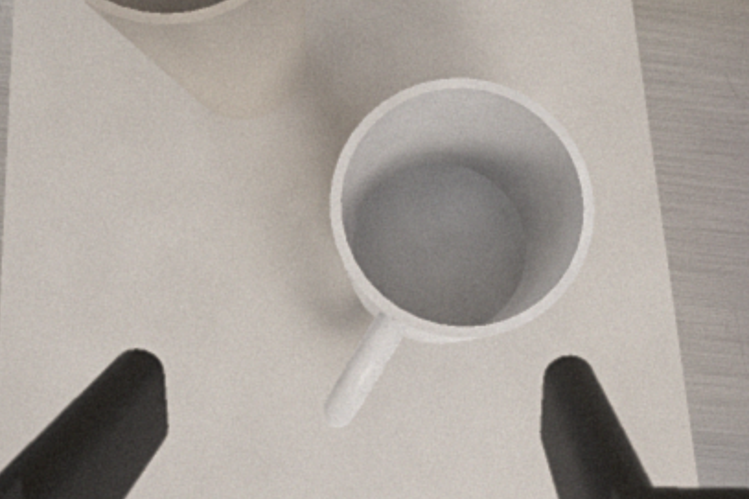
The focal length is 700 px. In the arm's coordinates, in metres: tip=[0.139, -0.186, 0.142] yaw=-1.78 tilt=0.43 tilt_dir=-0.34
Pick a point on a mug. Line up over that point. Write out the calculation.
Mug: at (453, 221)
Spot straight below the gripper: (366, 379)
Error right in the image ≈ 0.031 m
Error up in the image ≈ 0.060 m
Image right, in the arm's axes = (cos(yaw), sin(yaw)) = (cos(-1.78), sin(-1.78)) = (-0.208, -0.978)
Image up, in the arm's axes = (-sin(yaw), cos(yaw)) = (0.978, -0.208)
Move = error right · image right + error up · image up = 0.031 · (-0.208, -0.978) + 0.060 · (0.978, -0.208) = (0.052, -0.043) m
Goal = tip + move = (0.139, -0.186) + (0.052, -0.043) = (0.191, -0.229) m
Distance to move = √(0.052² + (-0.043)²) = 0.067 m
Lined up before the move (within 0.02 m)? 0.067 ≥ 0.02, so no
